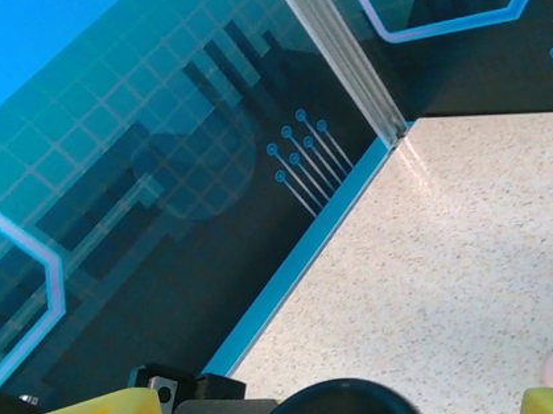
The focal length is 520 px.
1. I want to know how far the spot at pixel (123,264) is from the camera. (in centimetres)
about 68 centimetres
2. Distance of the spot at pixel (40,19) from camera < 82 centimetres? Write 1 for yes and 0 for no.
1
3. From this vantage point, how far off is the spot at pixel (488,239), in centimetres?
about 57 centimetres
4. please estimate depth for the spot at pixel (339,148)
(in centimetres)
about 86 centimetres
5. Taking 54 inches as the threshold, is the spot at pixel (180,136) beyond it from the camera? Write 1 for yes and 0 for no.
0
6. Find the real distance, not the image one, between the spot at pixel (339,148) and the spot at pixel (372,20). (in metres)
about 0.21 metres
